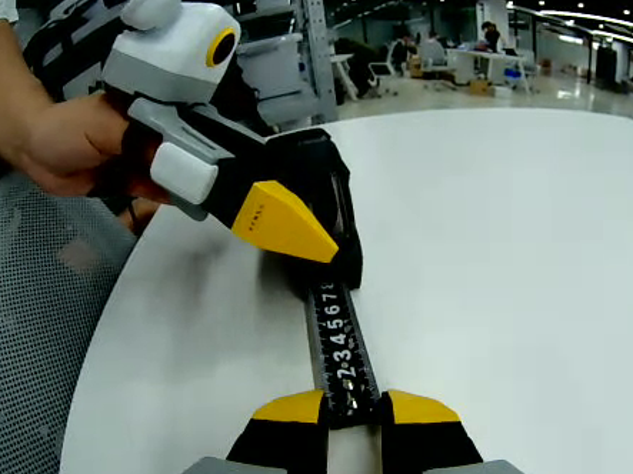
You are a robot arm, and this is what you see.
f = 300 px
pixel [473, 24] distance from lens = 13.9 ft
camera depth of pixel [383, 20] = 15.2 ft
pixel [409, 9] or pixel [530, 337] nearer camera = pixel [530, 337]
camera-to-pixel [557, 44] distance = 10.8 ft
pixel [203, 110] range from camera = 0.6 ft
